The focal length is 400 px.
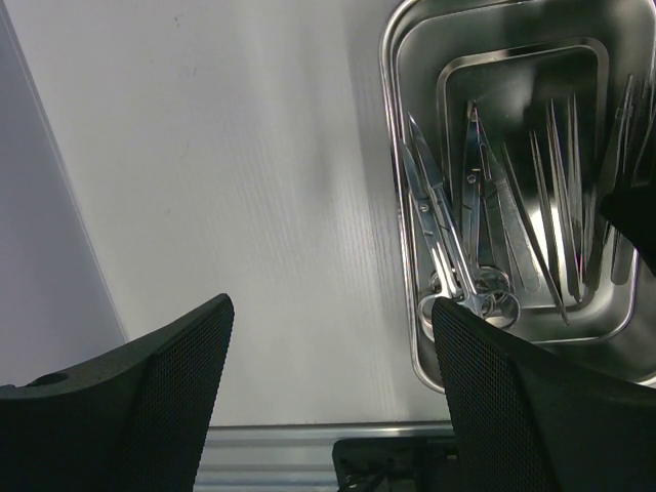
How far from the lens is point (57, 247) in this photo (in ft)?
1.059

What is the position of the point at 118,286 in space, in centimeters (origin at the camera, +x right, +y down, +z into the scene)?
(-17.9, 3.1, 32.7)

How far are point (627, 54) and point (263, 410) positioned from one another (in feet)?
1.184

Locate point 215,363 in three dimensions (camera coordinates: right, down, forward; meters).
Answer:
(-0.038, 0.037, 0.128)

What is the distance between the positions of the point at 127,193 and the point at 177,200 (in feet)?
0.132

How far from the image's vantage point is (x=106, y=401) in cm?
6.7

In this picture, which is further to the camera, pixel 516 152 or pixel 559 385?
pixel 516 152

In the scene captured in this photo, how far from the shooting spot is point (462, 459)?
0.373 ft

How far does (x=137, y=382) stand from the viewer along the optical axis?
7.8 centimetres

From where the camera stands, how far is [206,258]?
307 mm

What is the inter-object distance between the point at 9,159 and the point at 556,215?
39.6 centimetres

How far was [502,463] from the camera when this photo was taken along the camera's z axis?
8.7 cm

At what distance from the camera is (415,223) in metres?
0.270

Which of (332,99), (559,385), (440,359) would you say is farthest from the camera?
(332,99)

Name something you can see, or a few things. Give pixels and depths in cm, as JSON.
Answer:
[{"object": "worktop", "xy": [206, 154], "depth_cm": 27.9}]

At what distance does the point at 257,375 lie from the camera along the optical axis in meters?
0.337

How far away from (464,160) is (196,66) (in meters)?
0.184

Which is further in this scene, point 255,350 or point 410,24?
point 255,350
